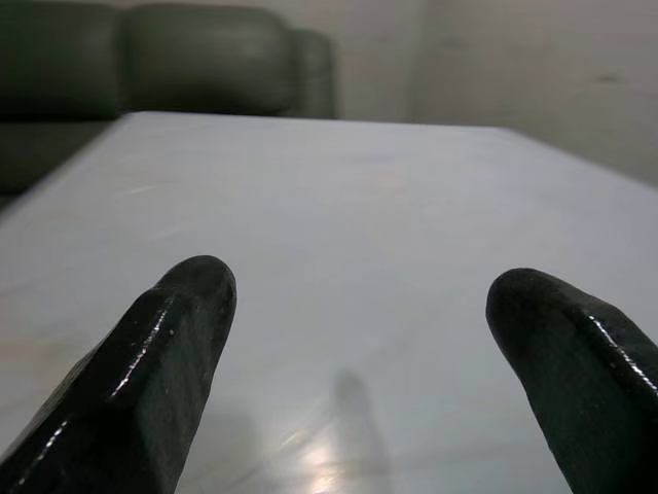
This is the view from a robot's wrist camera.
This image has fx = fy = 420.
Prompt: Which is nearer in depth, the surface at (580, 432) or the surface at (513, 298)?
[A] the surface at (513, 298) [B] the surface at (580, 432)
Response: B

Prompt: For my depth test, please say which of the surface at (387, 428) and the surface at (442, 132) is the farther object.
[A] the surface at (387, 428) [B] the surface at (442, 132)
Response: B

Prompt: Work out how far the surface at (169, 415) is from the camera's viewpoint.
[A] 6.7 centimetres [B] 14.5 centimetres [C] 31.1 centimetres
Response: A

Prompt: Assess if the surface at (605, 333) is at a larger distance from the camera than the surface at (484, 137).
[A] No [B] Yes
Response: A

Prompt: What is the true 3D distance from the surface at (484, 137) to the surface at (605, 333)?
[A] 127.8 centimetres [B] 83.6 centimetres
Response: B

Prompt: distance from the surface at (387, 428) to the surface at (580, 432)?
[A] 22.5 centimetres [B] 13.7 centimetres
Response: B

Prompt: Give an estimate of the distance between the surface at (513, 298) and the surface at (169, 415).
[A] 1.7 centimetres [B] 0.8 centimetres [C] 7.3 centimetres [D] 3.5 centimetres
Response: C

